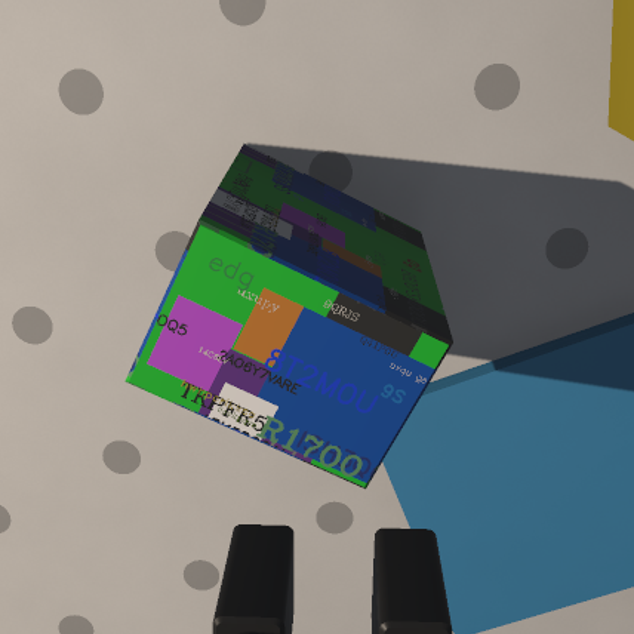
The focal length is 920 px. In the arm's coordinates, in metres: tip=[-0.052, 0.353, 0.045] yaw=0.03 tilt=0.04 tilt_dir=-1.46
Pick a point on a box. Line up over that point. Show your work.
Box: at (298, 320)
Going straight down, the gripper lands at: (338, 337)
Offset right in the image: about -0.009 m
Offset up in the image: about 0.003 m
Image right, in the arm's axes = (cos(yaw), sin(yaw)) = (cos(0.03), sin(0.03)) = (1.000, 0.030)
Image up, in the arm's axes = (-sin(yaw), cos(yaw)) = (-0.030, 1.000)
Move = offset right * image right + offset up * image up = -0.009 * (1.000, 0.030) + 0.003 * (-0.030, 1.000) = (-0.009, 0.003) m
Target = tip + move = (-0.052, 0.353) + (-0.009, 0.003) = (-0.061, 0.356) m
Length of the move = sqrt((-0.009)^2 + 0.003^2) = 0.009 m
Lined up before moving (within 0.02 m)? 0.009 < 0.02, so yes
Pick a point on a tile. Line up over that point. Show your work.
Tile: at (554, 476)
Going straight down, the gripper lands at: (338, 337)
Offset right in the image: about 0.074 m
Offset up in the image: about -0.081 m
Image right, in the arm's axes = (cos(yaw), sin(yaw)) = (cos(0.03), sin(0.03)) = (1.000, 0.030)
Image up, in the arm's axes = (-sin(yaw), cos(yaw)) = (-0.030, 1.000)
Move = offset right * image right + offset up * image up = 0.074 * (1.000, 0.030) + (-0.081) * (-0.030, 1.000) = (0.076, -0.079) m
Target = tip + move = (-0.052, 0.353) + (0.076, -0.079) = (0.024, 0.274) m
Length of the move = sqrt(0.076^2 + (-0.079)^2) = 0.110 m
Lined up before moving (within 0.02 m)? 0.110 >= 0.02, so no
